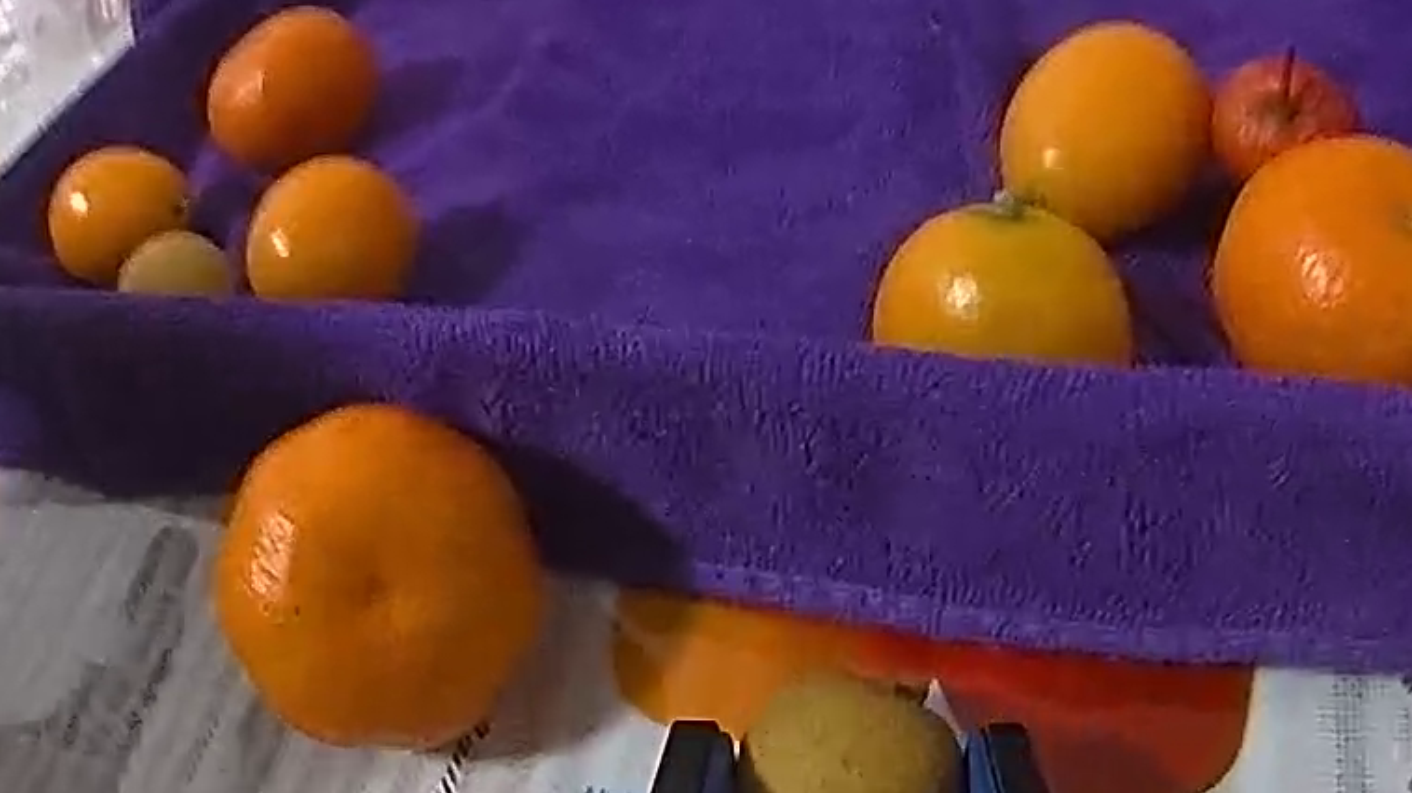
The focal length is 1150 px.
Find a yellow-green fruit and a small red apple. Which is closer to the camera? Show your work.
Yellow-green fruit: pixel (850, 766), depth ≈ 11.0 cm
Small red apple: pixel (1275, 103), depth ≈ 15.2 cm
Depths: 11.0 < 15.2
Answer: yellow-green fruit
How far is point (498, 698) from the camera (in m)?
0.148
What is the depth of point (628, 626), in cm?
15.2
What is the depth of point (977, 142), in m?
0.198
